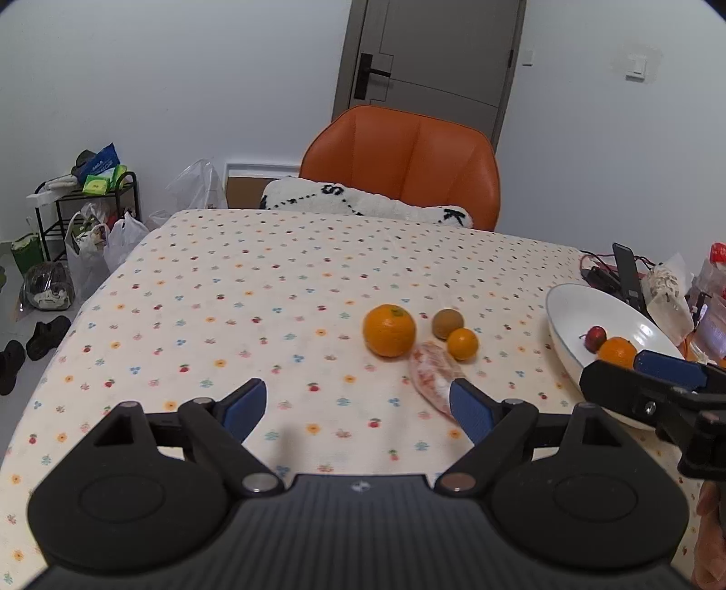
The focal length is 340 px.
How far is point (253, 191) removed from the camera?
1.511 m

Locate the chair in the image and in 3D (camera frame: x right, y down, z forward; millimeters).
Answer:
[409,159], at (121, -357, 781)

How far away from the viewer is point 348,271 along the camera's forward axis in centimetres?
34.5

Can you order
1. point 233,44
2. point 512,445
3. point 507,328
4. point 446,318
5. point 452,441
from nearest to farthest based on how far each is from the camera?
point 512,445 < point 452,441 < point 446,318 < point 507,328 < point 233,44

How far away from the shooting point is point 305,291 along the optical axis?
304 millimetres

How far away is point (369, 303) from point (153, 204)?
172.4 centimetres

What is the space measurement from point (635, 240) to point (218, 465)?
1216 mm

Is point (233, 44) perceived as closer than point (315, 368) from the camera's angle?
No

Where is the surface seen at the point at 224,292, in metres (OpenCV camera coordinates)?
(-0.121, -0.010, 0.283)

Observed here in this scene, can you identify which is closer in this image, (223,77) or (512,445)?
(512,445)

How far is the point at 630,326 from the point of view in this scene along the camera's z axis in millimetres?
302

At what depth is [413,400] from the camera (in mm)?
218

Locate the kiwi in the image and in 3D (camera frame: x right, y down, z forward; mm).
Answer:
(447, 322), at (70, 15, 267)

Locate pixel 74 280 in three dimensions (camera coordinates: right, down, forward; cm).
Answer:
(-134.2, -10.9, 116.2)

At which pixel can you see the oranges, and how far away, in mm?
[390, 330], 235 mm

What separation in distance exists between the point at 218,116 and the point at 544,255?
1526 millimetres

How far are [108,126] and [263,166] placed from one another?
0.922 metres

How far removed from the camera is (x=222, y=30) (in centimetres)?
108.0

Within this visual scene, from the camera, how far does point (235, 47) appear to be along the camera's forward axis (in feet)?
3.769

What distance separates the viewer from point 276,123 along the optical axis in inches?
55.75
